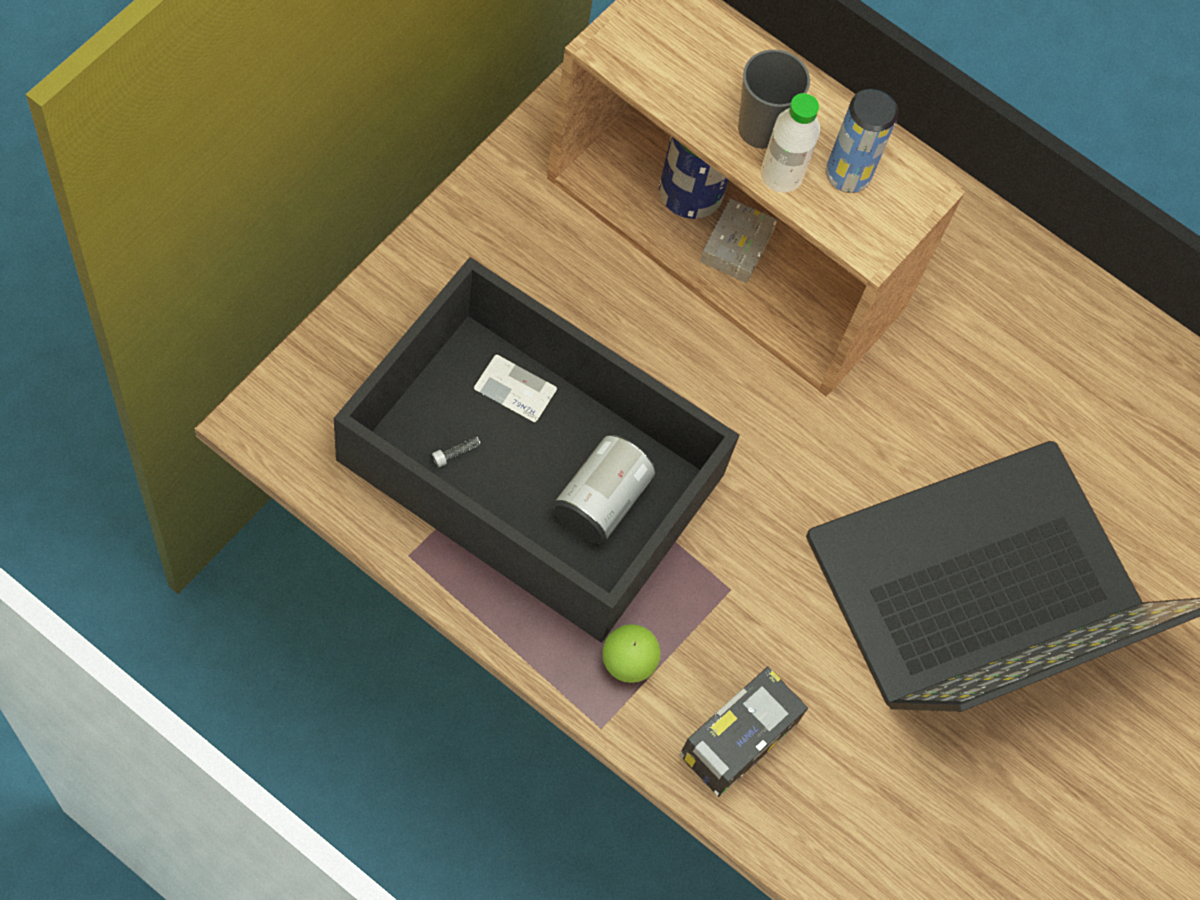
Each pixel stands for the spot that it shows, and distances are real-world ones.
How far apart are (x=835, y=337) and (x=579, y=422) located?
34.0 centimetres

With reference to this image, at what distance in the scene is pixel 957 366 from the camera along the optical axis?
2482mm

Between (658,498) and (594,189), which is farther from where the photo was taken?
(594,189)

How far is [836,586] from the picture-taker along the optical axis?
7.662ft

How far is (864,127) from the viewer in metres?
2.115

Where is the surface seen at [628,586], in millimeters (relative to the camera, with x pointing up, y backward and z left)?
(-150, -2194, -31)

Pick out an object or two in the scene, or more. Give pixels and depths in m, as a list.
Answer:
- cup (768, 93): 2.237 m

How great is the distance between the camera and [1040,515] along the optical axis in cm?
239.8

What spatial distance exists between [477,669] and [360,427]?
908 mm

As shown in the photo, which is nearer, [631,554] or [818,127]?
[818,127]

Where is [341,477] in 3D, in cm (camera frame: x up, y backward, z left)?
(-3.2, -234.2, 30.3)

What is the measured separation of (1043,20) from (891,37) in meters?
1.285

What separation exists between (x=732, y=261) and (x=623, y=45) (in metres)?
0.321

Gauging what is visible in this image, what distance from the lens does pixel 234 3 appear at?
6.645 ft

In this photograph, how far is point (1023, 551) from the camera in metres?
2.376

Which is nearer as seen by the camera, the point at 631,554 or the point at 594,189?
the point at 631,554

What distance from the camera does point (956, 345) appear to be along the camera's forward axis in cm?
249.4

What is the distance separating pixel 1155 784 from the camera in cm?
228.9
